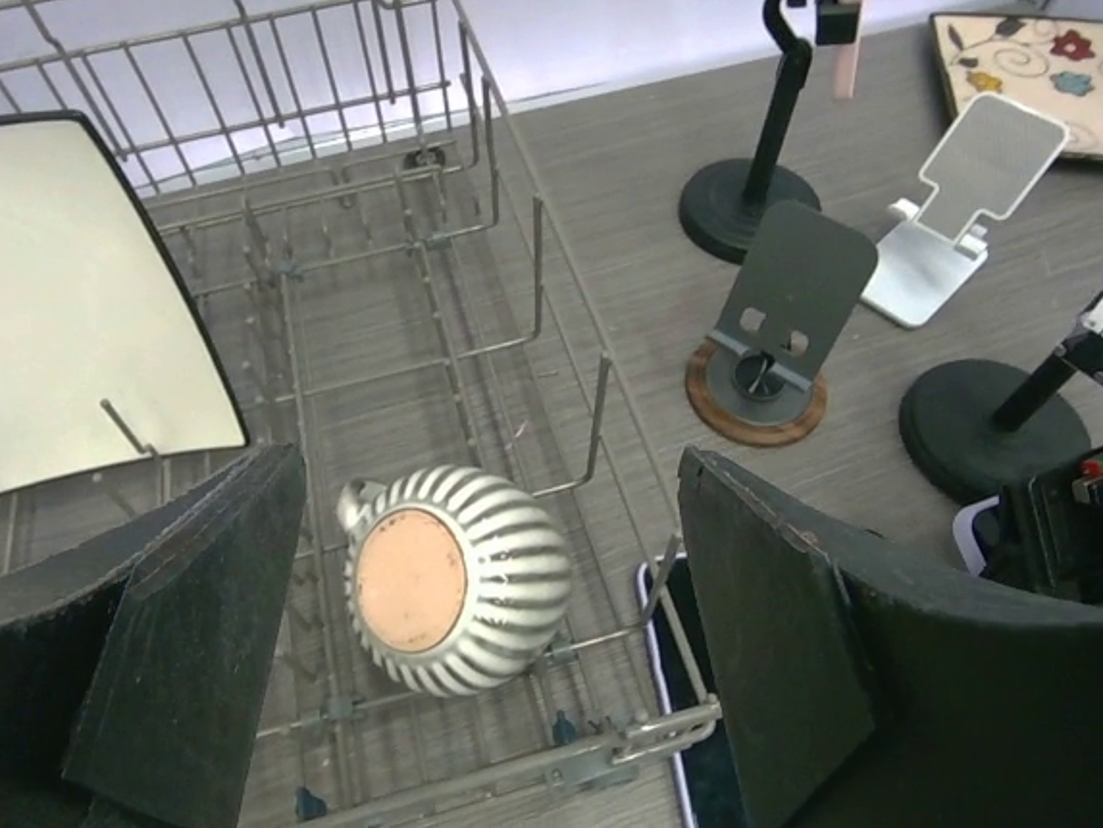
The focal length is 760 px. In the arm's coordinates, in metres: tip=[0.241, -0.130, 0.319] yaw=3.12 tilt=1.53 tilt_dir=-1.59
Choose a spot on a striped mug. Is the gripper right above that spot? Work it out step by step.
Striped mug: at (453, 578)
Going straight down, the gripper lands at: (513, 760)
Offset right in the image ~ -0.022 m
Offset up in the image ~ 0.044 m
Image right, in the arm's axes = (cos(yaw), sin(yaw)) = (cos(3.12), sin(3.12)) = (-1.000, 0.022)
Image up, in the arm's axes = (-sin(yaw), cos(yaw)) = (-0.022, -1.000)
Move = offset right * image right + offset up * image up = -0.022 * (-1.000, 0.022) + 0.044 * (-0.022, -1.000) = (0.021, -0.044) m
Target = tip + move = (0.241, -0.130) + (0.021, -0.044) = (0.262, -0.174) m
Distance to move = sqrt(0.021**2 + (-0.044)**2) = 0.049 m
Lined up (within 0.02 m)? 0.049 >= 0.02, so no
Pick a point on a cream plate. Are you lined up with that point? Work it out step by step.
Cream plate: at (27, 309)
Going straight down, the gripper lands at: (513, 760)
Offset right in the image ~ -0.228 m
Offset up in the image ~ 0.166 m
Image right, in the arm's axes = (cos(yaw), sin(yaw)) = (cos(3.12), sin(3.12)) = (-1.000, 0.022)
Image up, in the arm's axes = (-sin(yaw), cos(yaw)) = (-0.022, -1.000)
Move = offset right * image right + offset up * image up = -0.228 * (-1.000, 0.022) + 0.166 * (-0.022, -1.000) = (0.224, -0.171) m
Target = tip + move = (0.241, -0.130) + (0.224, -0.171) = (0.465, -0.301) m
Distance to move = sqrt(0.224**2 + (-0.171)**2) = 0.282 m
Lined up (within 0.02 m)? 0.282 >= 0.02, so no
